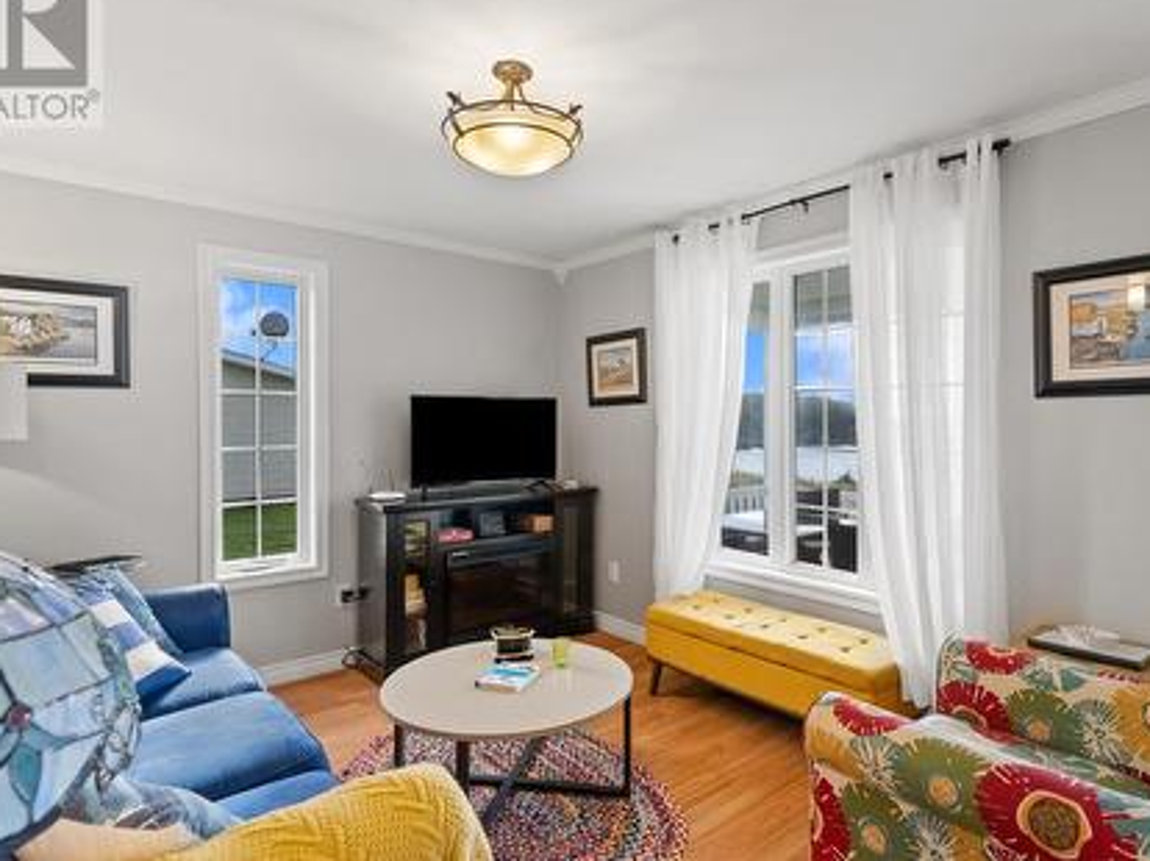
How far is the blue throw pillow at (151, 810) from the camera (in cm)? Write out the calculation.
Edges: (70, 799), (240, 822)
True span ≈ 22.4 cm
Span in pixels = √((240 − 70)² + (822 − 799)²) = 172 px
Focal length ≈ 700 px
Depth = focal length × true span / span in pixels = 700 × 22.4 / 172 = 91.2 cm
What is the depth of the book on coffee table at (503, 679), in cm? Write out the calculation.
Edges: (476, 677), (538, 677)
True span ≈ 19.9 cm
Span in pixels = 538 − 476 = 62 px
Depth = focal length × true span / span in pixels = 700 × 19.9 / 62 = 224.7 cm
